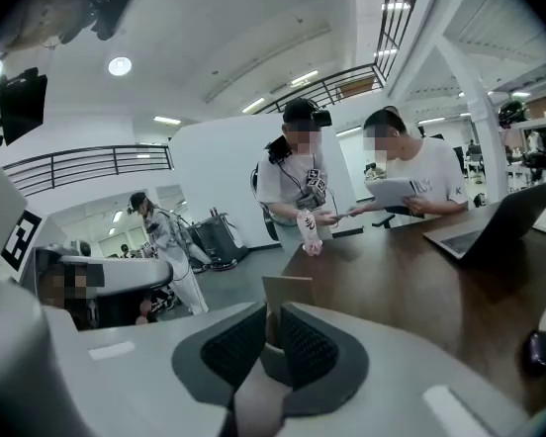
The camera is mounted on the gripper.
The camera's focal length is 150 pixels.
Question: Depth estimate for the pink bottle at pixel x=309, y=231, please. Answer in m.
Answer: 0.55 metres

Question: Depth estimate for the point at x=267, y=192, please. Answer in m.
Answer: 0.84 metres

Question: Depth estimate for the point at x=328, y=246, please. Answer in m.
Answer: 0.61 metres

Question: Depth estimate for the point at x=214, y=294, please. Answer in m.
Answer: 2.09 metres

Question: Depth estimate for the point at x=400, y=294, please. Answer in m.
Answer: 0.24 metres

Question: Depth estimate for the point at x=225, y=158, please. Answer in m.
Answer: 3.12 metres

